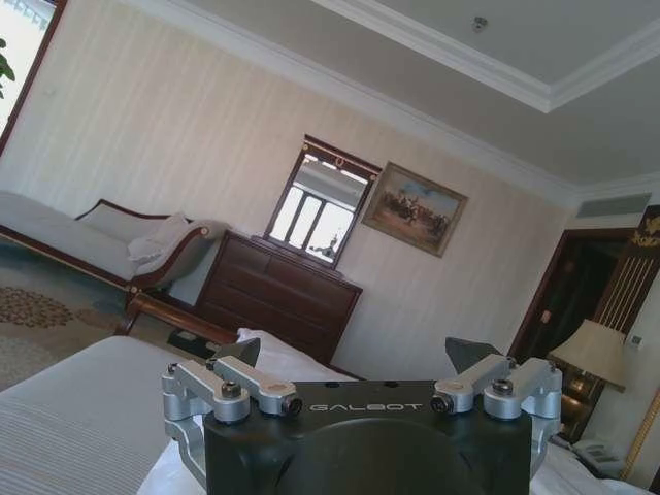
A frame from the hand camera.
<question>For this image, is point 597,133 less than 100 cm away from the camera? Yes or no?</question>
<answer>no</answer>
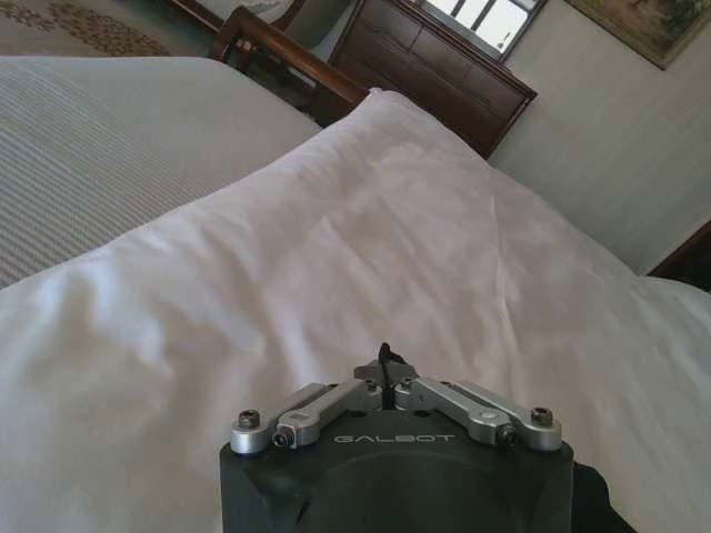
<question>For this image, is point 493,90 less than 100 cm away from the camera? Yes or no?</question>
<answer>no</answer>
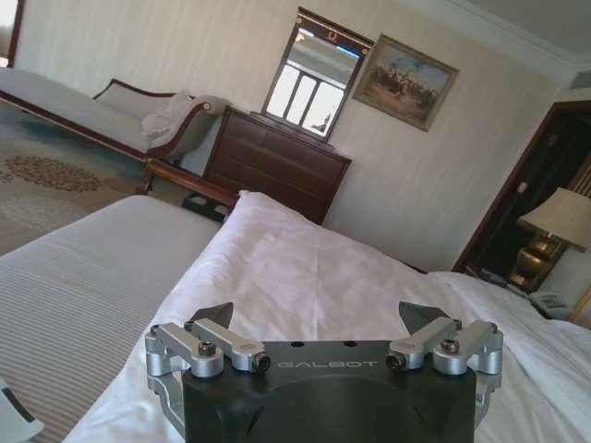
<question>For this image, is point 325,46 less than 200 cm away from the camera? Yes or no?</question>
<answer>no</answer>
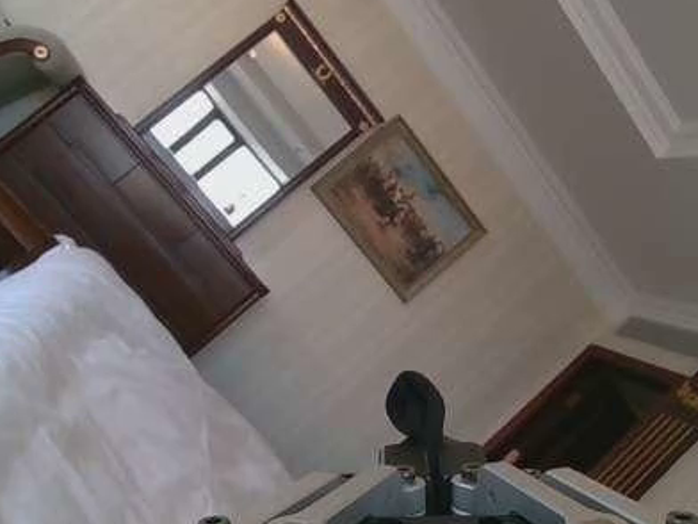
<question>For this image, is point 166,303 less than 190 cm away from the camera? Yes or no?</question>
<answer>no</answer>
